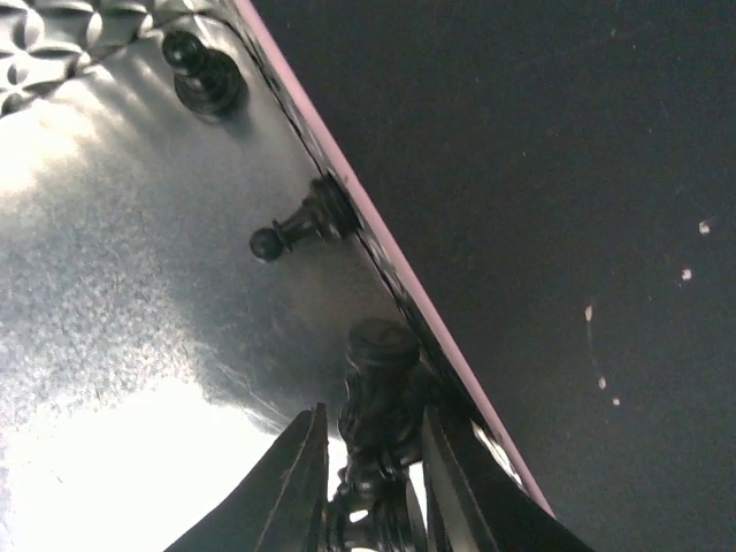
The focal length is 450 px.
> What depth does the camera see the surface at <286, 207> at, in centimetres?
11 cm
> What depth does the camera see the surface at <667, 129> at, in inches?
5 in
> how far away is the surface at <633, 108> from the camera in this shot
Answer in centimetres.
12 cm
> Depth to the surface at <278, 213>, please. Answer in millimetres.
112 mm
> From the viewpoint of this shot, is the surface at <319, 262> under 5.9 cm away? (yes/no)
no
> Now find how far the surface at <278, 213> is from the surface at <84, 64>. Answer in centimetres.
6 cm
